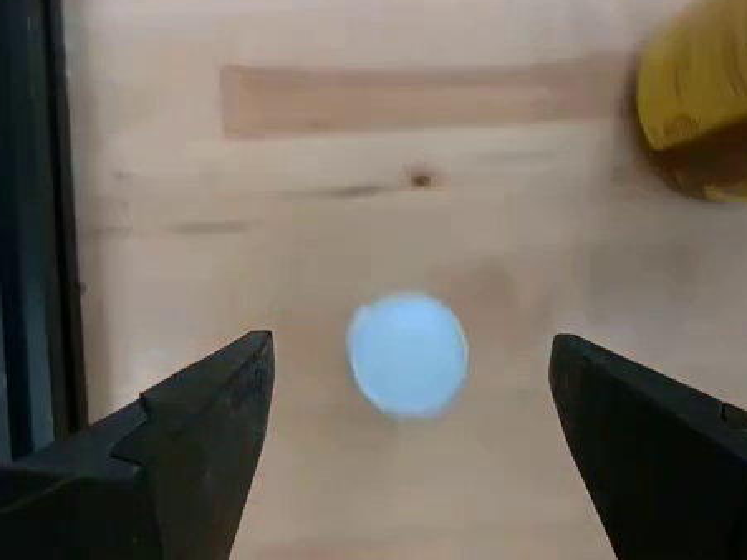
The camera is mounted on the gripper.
Which is the closer of the two, the small pale-blue capped bottle or the black rail?
Answer: the small pale-blue capped bottle
Does a 0.47 inches opening suffice to grasp the small pale-blue capped bottle across its width? Write 1 for yes and 0 for no.
Answer: 0
